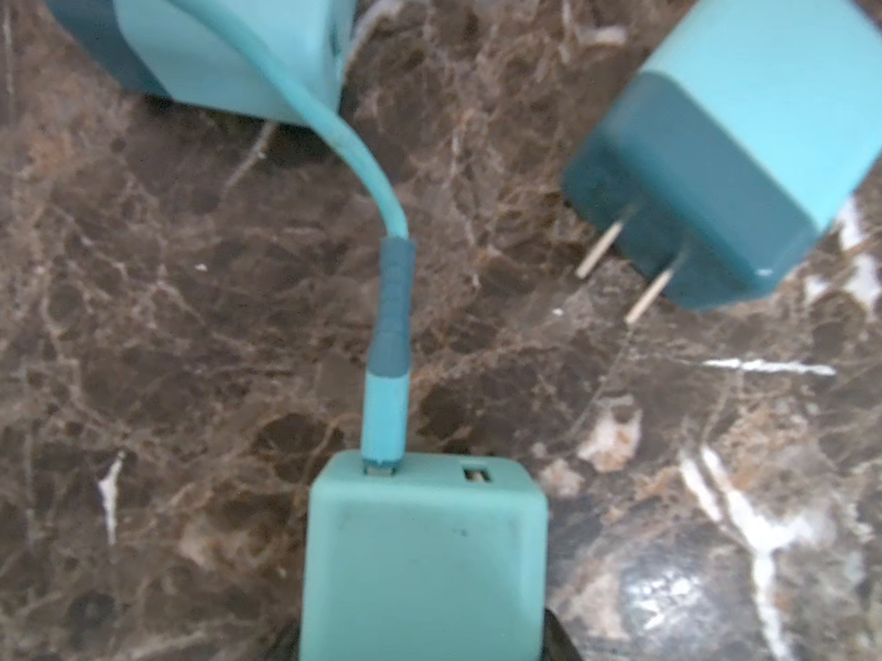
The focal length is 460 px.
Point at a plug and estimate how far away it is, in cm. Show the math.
Location: (729, 153)
Edge pixels: (638, 72), (824, 233)
Size in the image = sqrt((824 - 638)^2 + (233 - 72)^2) = 246 px
True size ≈ 4.0 cm
Distance from the camera = focal length * true size / size in the image = 460 * 4.0 / 246 = 7.5 cm
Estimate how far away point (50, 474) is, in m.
0.098
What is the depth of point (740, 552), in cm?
10.5
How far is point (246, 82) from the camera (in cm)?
8.2
